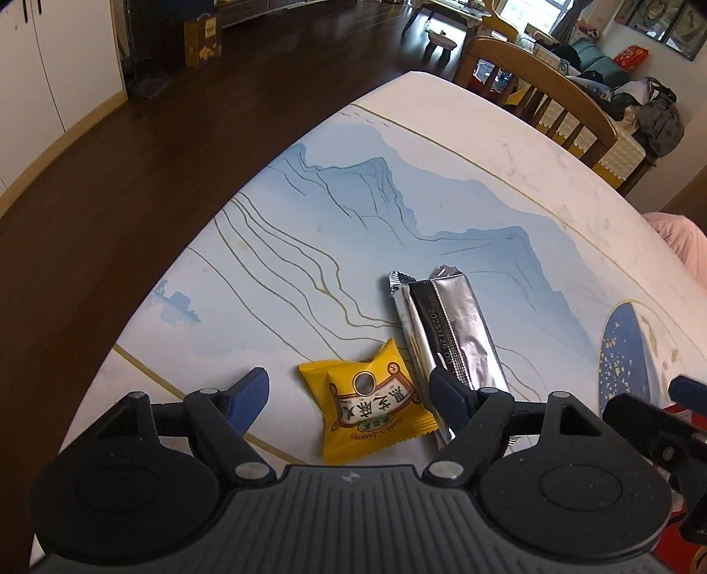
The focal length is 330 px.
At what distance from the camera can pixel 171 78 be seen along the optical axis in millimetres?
1377

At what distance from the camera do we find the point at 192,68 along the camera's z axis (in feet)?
4.833

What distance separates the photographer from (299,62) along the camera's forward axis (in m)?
1.685

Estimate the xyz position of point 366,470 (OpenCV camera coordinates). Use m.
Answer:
(0.003, 0.035, 0.060)

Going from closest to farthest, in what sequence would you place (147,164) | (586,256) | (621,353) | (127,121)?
(621,353), (586,256), (147,164), (127,121)

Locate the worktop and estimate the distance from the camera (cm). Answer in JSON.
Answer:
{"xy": [442, 212], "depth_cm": 24.6}

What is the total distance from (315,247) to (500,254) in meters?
0.145

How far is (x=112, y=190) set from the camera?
101.4cm

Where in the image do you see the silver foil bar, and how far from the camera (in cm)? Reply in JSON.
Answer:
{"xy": [450, 336], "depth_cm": 17.3}

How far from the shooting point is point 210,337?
0.546ft

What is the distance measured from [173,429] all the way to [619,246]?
18.08 inches

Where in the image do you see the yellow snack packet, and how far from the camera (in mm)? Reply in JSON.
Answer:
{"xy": [369, 408], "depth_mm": 146}

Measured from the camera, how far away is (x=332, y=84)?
1618 mm

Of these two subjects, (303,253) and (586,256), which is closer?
(303,253)

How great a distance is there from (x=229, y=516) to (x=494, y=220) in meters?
0.276

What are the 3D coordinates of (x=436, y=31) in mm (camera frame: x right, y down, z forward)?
(932, -2837, 2626)

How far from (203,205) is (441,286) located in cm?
110.2

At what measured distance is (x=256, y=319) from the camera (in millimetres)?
177

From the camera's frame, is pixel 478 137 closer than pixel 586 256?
No

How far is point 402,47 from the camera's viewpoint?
2.201m
